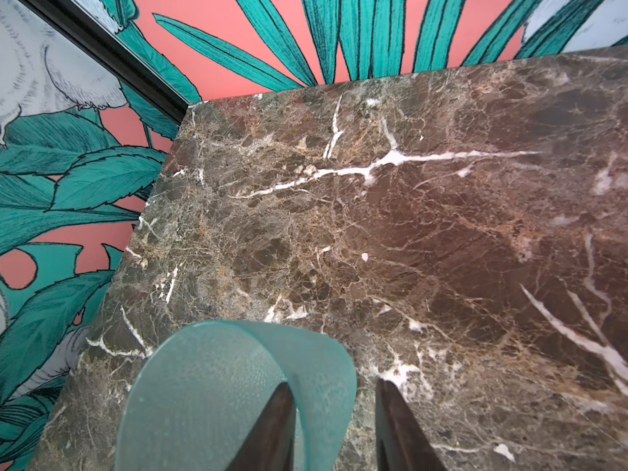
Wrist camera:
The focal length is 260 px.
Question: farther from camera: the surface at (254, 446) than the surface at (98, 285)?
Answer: no

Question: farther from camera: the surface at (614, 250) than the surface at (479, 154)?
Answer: no

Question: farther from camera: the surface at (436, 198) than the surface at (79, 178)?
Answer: no

